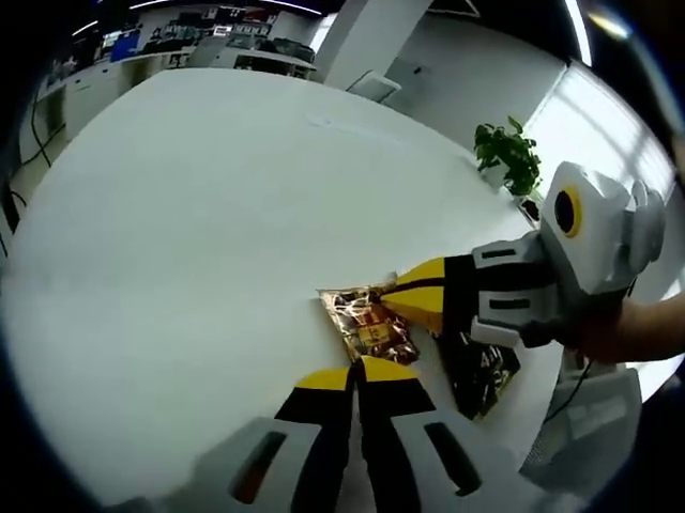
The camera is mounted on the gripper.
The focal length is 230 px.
Query: How much distance separates the camera from the surface at [351, 329] (centimetres)?
Result: around 13.7 cm
Query: Which is closer: the worktop @ [193, 215], the surface at [273, 177]?
Result: the worktop @ [193, 215]
Query: does the surface at [273, 227] exceed 36 cm in distance from the camera
True or false?
Result: false
Query: Which of the surface at [250, 210] and the shiny gold foil sachet @ [370, 326] is at the front, depth-wise?
Result: the shiny gold foil sachet @ [370, 326]
Query: Estimate the camera's range to the surface at [243, 130]. Report lengths in centimetres.
Result: around 25.3 cm
Query: Along the viewing direction, how far away is the surface at [252, 110] (centimetres)?
Result: around 31.3 cm
Query: Depth estimate for the surface at [267, 397], please. Report lengths in centimetres.
Result: around 9.7 cm
